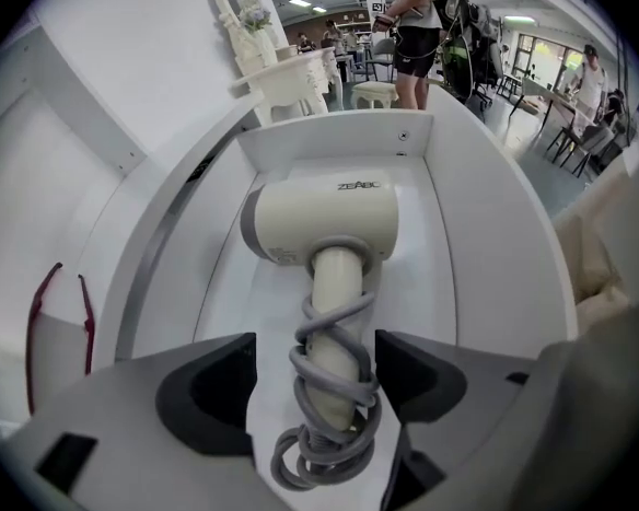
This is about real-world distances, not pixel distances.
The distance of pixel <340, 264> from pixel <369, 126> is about 0.207 m.
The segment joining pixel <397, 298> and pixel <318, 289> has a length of 0.086 m.
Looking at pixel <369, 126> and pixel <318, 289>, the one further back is pixel <369, 126>.
